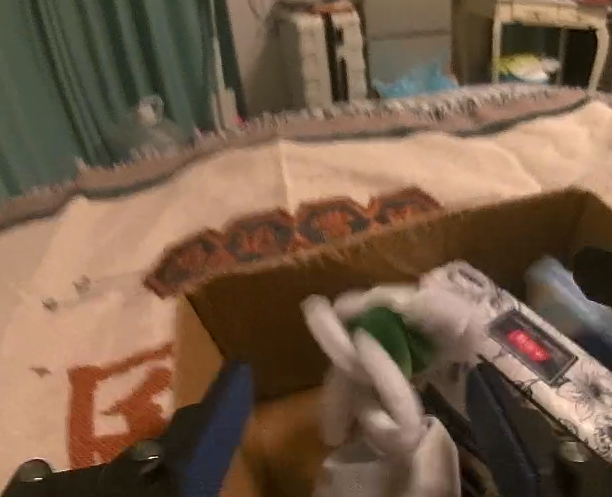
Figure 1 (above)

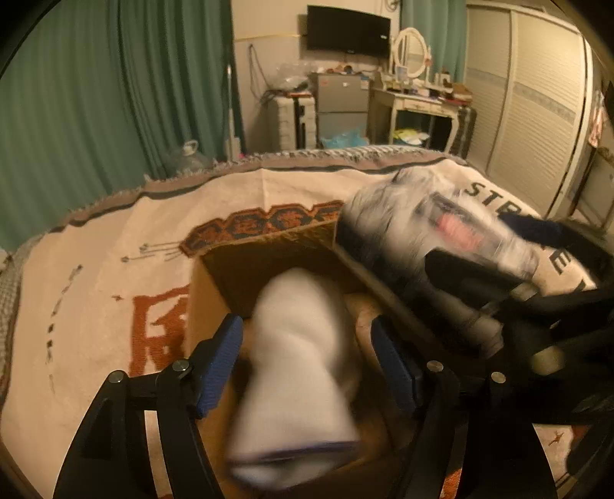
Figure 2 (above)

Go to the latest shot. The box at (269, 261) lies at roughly 18.4 centimeters from the camera.
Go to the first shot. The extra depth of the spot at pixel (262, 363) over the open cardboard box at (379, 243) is 2.8 centimeters.
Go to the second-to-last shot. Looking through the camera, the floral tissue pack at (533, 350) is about 14.2 centimeters away.
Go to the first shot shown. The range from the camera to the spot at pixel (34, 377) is 24.1 centimeters.
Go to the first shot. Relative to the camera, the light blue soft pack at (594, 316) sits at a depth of 14.9 centimeters.
